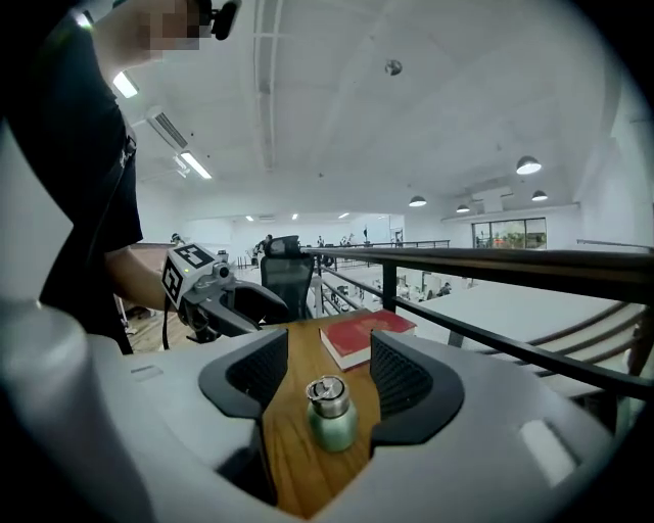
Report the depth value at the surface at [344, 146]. Estimated at 305.4 cm.
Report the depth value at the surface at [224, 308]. Estimated at 16.6 cm.
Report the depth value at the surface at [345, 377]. Estimated at 30.1 cm.
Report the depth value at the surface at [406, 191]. Estimated at 454.4 cm.
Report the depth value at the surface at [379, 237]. Estimated at 534.0 cm.
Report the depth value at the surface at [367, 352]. Estimated at 34.3 cm.
